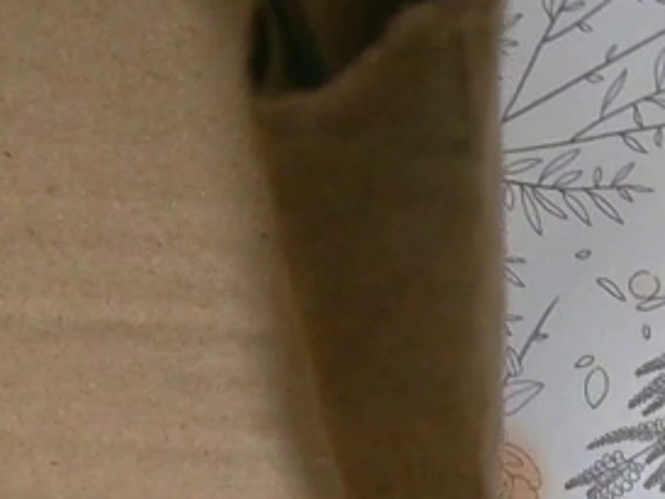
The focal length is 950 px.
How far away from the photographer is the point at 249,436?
0.21 meters

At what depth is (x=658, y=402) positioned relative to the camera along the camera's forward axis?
0.19 meters

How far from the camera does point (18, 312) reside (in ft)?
0.68

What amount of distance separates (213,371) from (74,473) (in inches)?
1.56

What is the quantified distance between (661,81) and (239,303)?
95mm

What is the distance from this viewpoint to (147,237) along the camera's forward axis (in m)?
0.20

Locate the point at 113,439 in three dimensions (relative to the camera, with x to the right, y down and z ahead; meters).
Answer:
(-0.047, 0.042, 0.211)

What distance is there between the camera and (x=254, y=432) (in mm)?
207

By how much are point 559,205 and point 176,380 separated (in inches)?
3.49

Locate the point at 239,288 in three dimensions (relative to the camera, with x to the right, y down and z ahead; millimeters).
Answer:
(-19, 8, 201)

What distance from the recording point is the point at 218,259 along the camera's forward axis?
0.657 feet

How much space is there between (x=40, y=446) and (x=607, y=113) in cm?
13.9

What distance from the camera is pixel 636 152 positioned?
0.18 metres

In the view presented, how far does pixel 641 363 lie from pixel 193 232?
9.6 cm

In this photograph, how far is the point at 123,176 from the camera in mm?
199

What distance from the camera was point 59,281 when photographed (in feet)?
0.67

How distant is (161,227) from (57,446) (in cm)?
5.5

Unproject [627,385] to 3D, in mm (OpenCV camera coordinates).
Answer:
(61, 28, 191)
